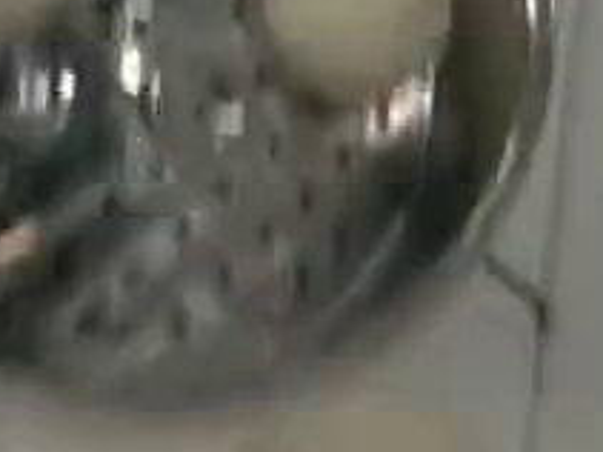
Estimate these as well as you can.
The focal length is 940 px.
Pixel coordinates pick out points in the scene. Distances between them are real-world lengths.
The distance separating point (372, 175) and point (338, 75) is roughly five centimetres.
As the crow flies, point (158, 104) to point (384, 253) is eleven centimetres.
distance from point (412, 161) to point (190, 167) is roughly nine centimetres
